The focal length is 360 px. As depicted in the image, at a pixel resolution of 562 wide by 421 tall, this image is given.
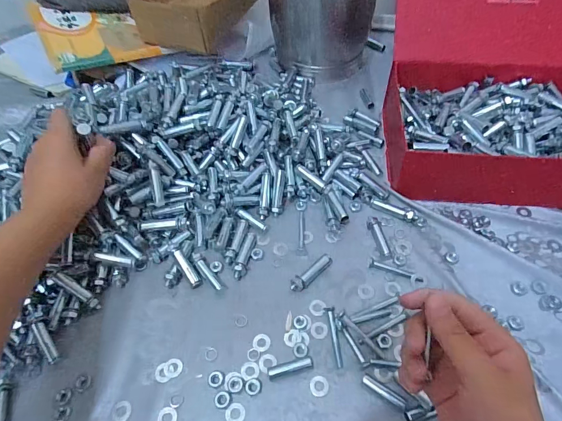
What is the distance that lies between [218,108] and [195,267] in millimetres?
199

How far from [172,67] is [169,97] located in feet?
0.410

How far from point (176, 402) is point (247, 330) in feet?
0.276

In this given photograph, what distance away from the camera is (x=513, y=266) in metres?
0.371

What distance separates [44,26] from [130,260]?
427mm

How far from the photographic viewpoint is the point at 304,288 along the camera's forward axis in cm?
36.6

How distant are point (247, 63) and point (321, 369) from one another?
1.587ft

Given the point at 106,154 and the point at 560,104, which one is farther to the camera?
the point at 560,104

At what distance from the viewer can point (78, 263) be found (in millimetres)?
369

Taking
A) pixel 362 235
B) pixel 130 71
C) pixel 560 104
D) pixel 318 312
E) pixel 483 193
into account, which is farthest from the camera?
pixel 130 71

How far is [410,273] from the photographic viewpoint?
14.53 inches

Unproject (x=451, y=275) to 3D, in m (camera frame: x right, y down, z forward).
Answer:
(0.176, 0.067, 0.367)

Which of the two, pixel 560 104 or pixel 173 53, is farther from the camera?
pixel 173 53

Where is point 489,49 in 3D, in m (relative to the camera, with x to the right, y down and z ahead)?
(0.282, -0.218, 0.484)

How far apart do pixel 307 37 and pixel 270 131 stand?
0.684 feet

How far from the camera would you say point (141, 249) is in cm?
39.2

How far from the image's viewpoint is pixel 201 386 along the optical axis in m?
0.313

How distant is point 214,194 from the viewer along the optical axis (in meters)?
0.428

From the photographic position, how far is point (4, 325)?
264mm

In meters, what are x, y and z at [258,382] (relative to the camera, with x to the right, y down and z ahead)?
(-0.020, 0.150, 0.314)

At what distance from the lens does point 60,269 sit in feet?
1.183

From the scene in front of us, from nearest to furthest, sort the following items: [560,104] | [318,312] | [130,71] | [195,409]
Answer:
[195,409], [318,312], [560,104], [130,71]

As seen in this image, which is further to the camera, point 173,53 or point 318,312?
point 173,53
